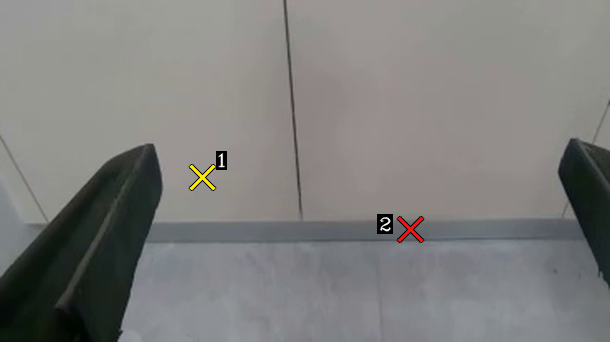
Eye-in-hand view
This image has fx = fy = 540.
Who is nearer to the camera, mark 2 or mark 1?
mark 1
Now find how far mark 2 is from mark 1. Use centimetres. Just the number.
38.9
